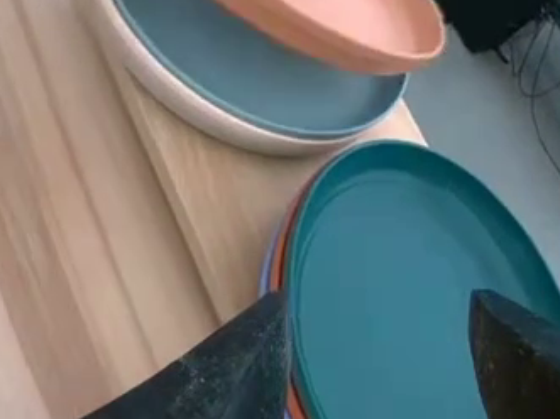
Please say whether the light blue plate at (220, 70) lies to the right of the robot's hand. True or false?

false

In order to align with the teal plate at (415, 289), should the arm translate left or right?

The teal plate at (415, 289)? right.

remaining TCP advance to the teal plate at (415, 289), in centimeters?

Roughly 15.5 centimeters.

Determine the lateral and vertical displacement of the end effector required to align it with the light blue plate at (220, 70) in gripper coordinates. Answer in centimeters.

Move the gripper 7.0 centimeters to the left and 2.7 centimeters up.

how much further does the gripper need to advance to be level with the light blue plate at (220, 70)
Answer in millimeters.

192 millimeters in the pointing direction.

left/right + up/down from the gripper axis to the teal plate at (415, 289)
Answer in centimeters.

Aligning the claw with the teal plate at (415, 289) in the tool frame takes 3.0 centimeters to the right and 7.9 centimeters down.

